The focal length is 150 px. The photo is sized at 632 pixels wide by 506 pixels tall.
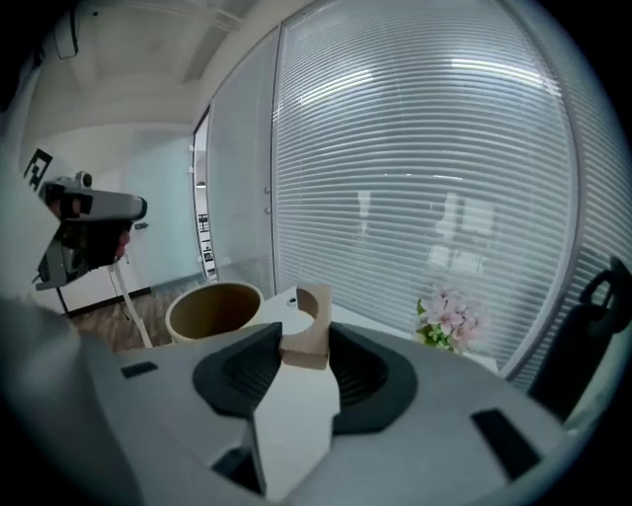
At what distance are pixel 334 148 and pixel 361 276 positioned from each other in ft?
1.46

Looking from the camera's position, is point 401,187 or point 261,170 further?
point 261,170

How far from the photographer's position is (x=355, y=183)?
17.10 inches

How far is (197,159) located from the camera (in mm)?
1683

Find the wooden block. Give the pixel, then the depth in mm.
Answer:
(304, 344), 94 mm

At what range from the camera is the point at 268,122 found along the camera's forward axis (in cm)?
57.8

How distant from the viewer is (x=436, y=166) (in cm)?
29.0

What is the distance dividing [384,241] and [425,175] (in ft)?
0.71

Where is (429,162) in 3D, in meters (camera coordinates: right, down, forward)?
(0.304, -0.233, 0.299)

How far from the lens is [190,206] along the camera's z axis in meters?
1.79

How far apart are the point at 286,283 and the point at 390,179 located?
631mm

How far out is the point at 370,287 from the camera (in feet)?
1.55

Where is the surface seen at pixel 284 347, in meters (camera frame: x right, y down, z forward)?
(-0.020, 0.067, 0.092)

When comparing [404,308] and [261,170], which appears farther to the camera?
[261,170]

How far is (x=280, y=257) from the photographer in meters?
0.73

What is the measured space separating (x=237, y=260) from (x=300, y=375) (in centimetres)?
93.4

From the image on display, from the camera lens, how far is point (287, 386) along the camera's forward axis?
249 millimetres

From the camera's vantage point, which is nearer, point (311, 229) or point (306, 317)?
point (306, 317)
